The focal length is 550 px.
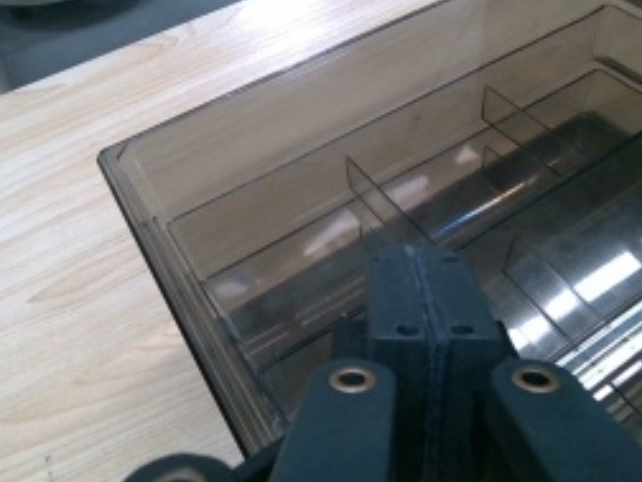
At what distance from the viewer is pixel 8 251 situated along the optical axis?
287 mm

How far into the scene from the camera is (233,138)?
185mm

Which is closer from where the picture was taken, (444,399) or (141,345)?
(444,399)

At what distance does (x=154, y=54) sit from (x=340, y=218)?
0.213 metres

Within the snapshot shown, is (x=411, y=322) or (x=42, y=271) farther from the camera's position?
(x=42, y=271)

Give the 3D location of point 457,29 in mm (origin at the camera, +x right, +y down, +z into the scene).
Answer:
(52, -80, 208)

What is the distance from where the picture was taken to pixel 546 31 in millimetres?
232

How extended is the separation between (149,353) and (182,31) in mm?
253

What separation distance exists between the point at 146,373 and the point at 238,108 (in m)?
0.120

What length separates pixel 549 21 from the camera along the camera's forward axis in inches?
9.00

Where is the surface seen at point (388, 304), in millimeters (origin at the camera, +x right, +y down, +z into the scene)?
(11, 10, 89)

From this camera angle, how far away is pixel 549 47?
0.239m

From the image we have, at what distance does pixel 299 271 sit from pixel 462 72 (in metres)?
0.108

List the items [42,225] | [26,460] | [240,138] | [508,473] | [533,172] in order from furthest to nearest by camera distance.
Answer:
[42,225]
[533,172]
[26,460]
[240,138]
[508,473]

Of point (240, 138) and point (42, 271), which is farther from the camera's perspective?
point (42, 271)

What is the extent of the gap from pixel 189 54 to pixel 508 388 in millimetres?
360

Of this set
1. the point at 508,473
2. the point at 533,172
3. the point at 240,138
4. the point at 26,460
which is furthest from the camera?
the point at 533,172

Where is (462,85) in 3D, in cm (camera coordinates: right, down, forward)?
(5.9, -6.4, 22.9)

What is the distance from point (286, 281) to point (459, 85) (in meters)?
0.111

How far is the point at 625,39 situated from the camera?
0.243 metres

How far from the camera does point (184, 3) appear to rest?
1574mm

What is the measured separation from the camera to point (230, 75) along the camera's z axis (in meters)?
0.358

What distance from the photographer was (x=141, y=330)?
24.6 cm
